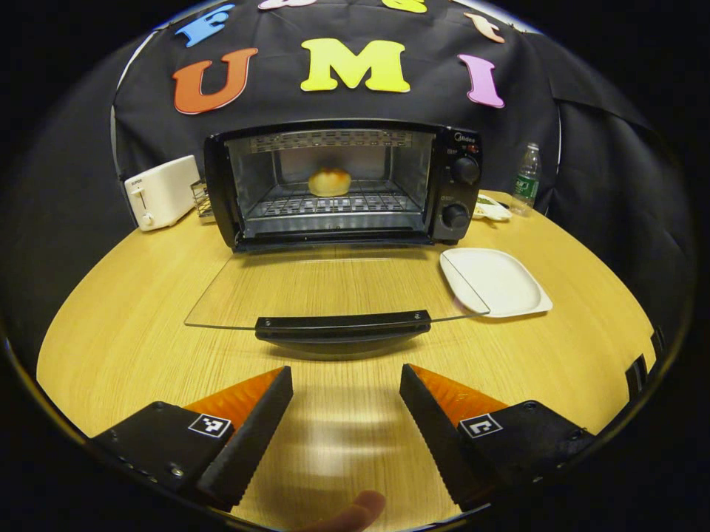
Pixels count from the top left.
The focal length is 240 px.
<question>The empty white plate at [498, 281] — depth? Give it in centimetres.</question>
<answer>26.0 cm.</answer>
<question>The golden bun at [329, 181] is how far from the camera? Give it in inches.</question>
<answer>13.2 in.</answer>
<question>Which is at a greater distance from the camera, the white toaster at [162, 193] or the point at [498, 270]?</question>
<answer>The white toaster at [162, 193].</answer>
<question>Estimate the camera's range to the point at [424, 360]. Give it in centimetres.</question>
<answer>18.3 cm.</answer>
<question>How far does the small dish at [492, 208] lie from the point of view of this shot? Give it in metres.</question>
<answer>0.441 m.</answer>
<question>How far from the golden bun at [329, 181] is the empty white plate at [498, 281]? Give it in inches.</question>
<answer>11.3 in.</answer>
